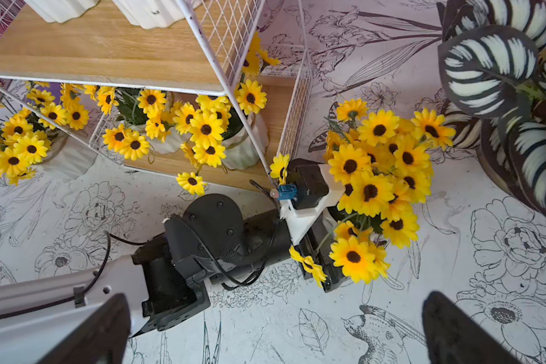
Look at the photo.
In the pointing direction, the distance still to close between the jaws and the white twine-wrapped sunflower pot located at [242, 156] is 0.305 m.
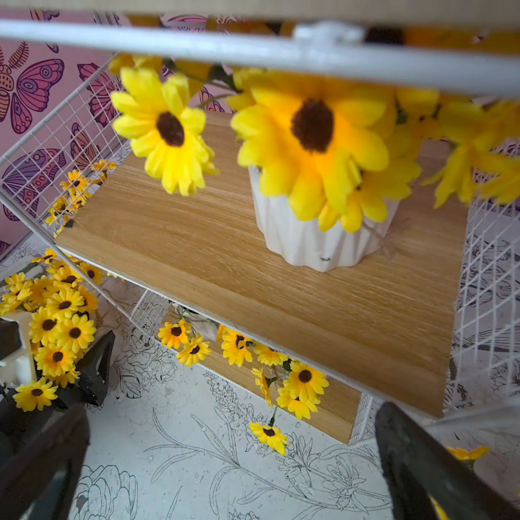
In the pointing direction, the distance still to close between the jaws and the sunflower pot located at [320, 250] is 0.094 m.
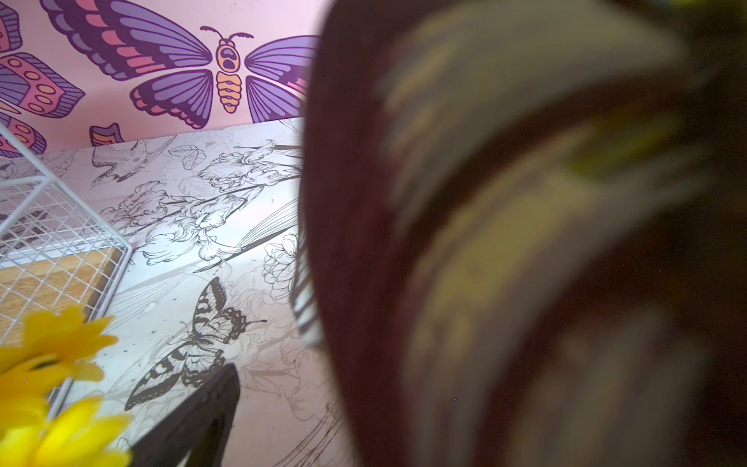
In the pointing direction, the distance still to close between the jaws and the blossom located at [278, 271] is 0.122 m.
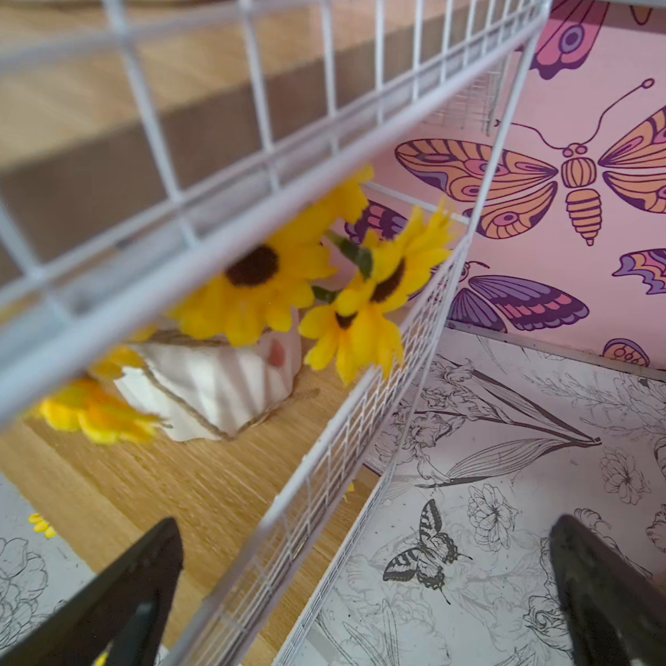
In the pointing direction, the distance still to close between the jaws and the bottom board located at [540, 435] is 0.308 m.
